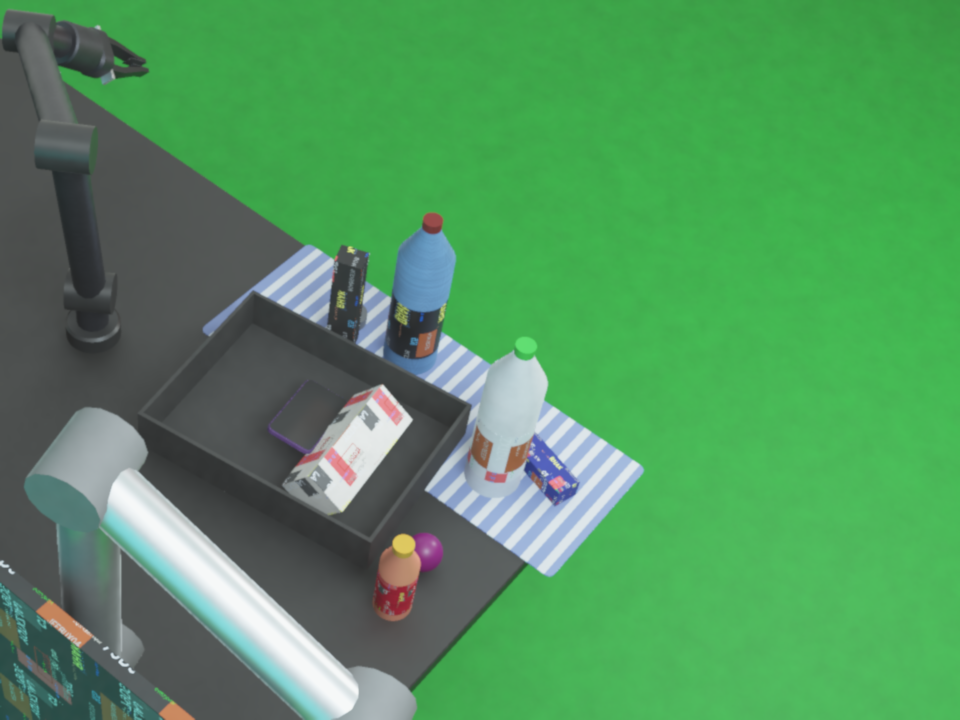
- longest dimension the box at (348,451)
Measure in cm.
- Approximately 21 cm
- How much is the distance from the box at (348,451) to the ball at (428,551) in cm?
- Approximately 19 cm
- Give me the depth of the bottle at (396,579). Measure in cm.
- Approximately 210 cm
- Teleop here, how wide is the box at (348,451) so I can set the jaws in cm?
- Approximately 9 cm
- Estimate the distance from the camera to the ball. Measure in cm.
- Approximately 220 cm
